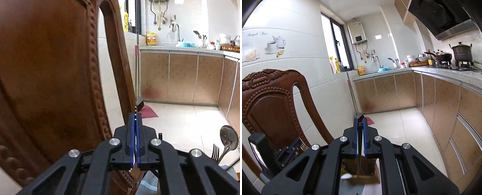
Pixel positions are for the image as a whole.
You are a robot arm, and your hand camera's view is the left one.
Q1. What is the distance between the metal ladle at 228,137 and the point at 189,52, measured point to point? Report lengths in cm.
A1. roughly 148 cm

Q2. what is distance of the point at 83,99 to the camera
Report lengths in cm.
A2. roughly 17 cm

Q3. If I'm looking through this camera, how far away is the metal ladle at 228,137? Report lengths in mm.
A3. roughly 207 mm

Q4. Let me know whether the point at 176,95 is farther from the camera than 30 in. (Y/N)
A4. Y

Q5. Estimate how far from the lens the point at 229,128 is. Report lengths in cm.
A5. roughly 20 cm

